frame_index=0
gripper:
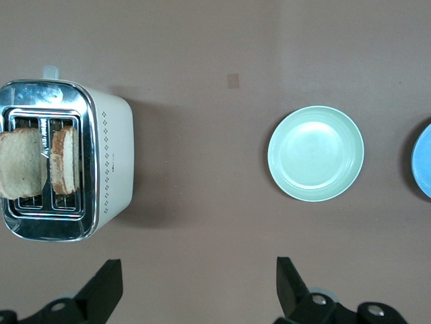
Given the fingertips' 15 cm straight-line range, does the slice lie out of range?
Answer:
Yes
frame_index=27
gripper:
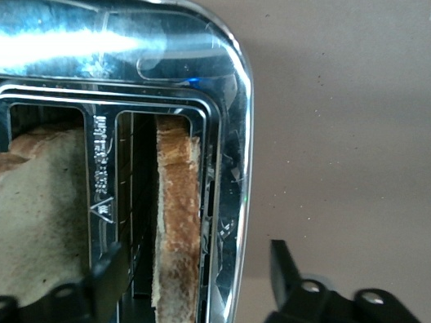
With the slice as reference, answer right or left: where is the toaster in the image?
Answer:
Left
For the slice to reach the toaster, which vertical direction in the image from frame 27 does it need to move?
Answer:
Up
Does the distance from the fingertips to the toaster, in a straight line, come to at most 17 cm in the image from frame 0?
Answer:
No
